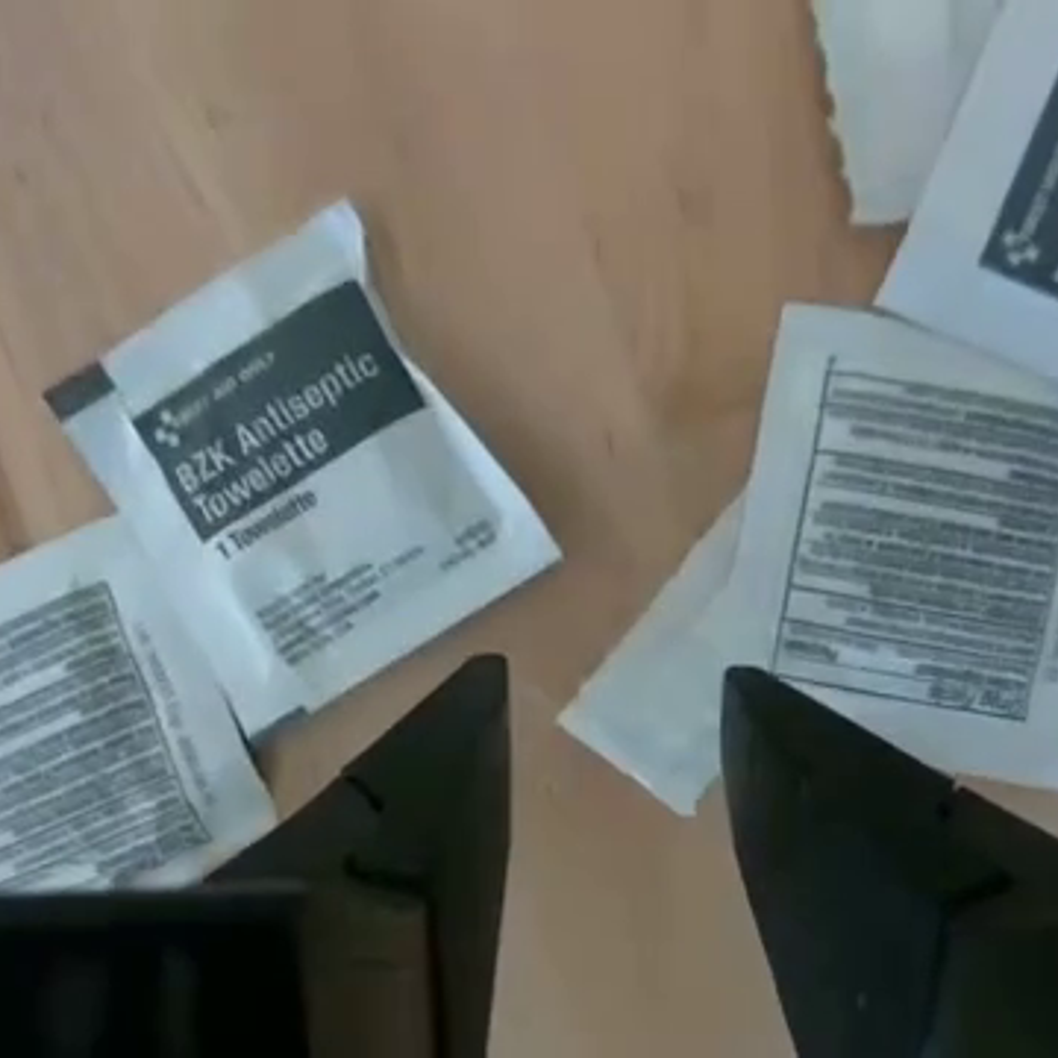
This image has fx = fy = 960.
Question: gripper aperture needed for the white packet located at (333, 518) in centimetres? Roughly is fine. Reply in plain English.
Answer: Somewhere near 5 cm.

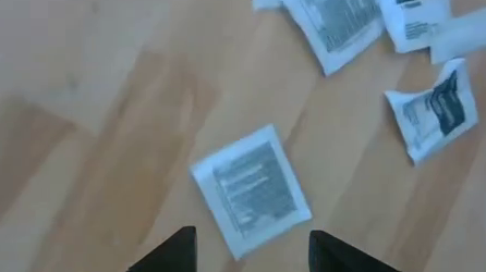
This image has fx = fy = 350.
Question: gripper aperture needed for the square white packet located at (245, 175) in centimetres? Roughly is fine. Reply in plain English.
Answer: Somewhere near 5 cm.

